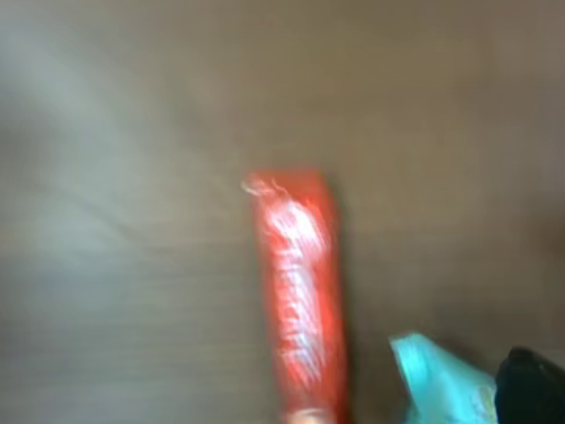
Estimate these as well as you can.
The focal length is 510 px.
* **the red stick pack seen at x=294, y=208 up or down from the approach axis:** down
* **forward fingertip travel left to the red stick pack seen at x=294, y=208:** 14 cm
